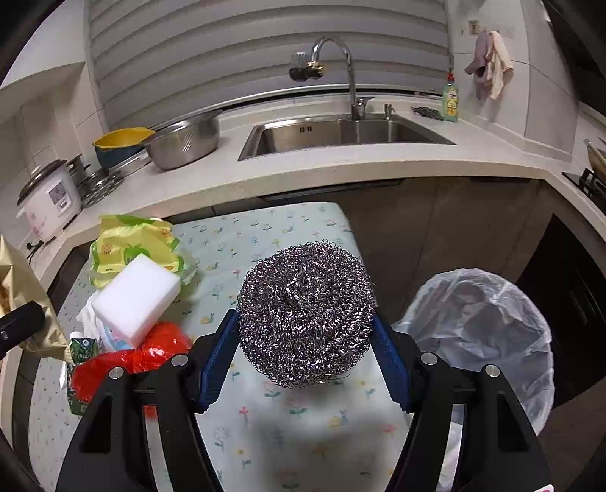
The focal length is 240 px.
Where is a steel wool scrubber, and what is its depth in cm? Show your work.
Location: (305, 314)
Edges: (239, 328), (375, 300)
Size in pixels = sqrt((375 - 239)**2 + (328 - 300)**2) = 139 px
Actual size ~ 6.7 cm
Distance from the camera = focal length * actual size / size in pixels = 240 * 6.7 / 139 = 11.6 cm
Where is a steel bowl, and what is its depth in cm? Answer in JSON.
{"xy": [186, 141], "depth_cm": 51.2}
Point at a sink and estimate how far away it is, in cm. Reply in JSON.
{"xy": [341, 132], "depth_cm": 80.0}
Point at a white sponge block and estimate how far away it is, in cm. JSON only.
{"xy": [135, 295], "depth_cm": 20.3}
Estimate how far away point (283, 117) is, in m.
0.813
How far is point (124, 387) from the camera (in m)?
0.053
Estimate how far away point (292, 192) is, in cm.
44.1
